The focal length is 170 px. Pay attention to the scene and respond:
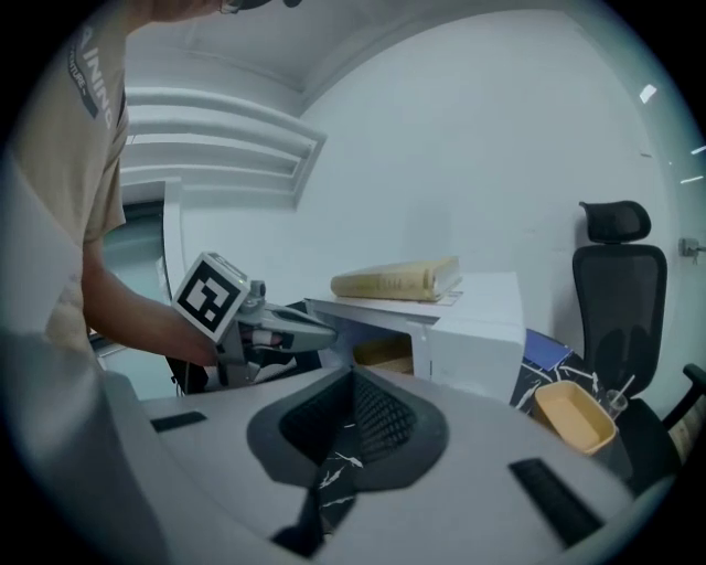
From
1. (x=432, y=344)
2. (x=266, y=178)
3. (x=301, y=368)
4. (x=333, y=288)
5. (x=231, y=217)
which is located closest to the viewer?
(x=432, y=344)

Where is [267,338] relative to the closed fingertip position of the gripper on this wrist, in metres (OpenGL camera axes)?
(-0.089, -0.009, -0.061)

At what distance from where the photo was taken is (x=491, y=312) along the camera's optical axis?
5.56 inches

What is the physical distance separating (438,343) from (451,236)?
0.688 m

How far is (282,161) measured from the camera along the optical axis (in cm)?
120.0

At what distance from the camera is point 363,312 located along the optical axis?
0.865 feet

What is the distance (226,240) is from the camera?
38.35 inches

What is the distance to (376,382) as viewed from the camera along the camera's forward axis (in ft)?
0.275

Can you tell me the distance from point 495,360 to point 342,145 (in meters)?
1.292

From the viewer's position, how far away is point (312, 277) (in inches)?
53.00

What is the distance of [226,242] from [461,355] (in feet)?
4.386

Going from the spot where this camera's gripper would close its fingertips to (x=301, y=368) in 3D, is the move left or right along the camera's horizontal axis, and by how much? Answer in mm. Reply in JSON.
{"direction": "left", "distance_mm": 136}

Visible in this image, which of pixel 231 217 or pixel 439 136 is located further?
pixel 231 217

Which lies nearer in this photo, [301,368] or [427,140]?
[301,368]

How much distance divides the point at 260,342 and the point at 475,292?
29.0cm

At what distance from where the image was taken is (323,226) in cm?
116.3

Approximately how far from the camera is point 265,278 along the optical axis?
116.2 cm

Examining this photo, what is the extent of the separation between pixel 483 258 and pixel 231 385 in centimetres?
86.2

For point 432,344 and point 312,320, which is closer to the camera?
point 432,344

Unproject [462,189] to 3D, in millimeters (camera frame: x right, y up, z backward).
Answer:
(471, 402, -590)

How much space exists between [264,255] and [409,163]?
112.9 centimetres

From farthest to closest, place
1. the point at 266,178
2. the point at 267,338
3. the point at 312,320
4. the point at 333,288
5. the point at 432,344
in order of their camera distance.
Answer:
the point at 266,178 > the point at 333,288 > the point at 312,320 > the point at 267,338 > the point at 432,344

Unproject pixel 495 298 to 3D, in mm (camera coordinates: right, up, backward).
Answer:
(179, -21, -173)

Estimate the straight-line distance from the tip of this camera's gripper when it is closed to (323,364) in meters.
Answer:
0.387

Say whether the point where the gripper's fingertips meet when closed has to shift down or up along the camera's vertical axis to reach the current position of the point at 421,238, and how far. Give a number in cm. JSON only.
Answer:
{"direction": "up", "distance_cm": 26.1}

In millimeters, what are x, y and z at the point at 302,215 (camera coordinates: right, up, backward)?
(-428, 556, -1307)

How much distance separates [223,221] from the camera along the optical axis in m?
0.955
